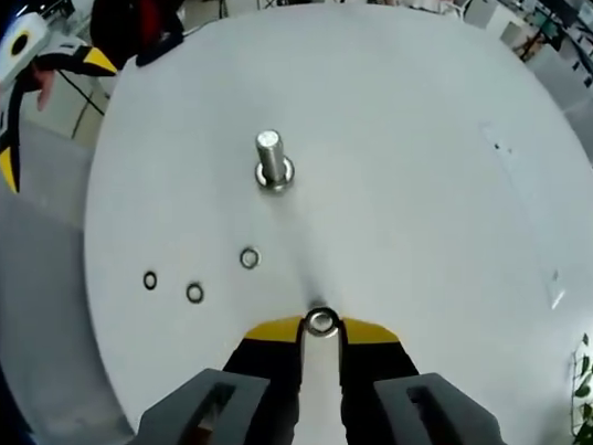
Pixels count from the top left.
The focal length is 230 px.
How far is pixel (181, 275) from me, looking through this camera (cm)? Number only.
19.7
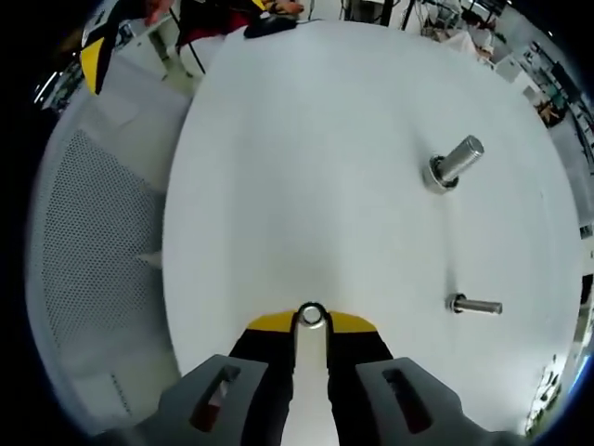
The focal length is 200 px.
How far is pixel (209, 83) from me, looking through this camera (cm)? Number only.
20.1
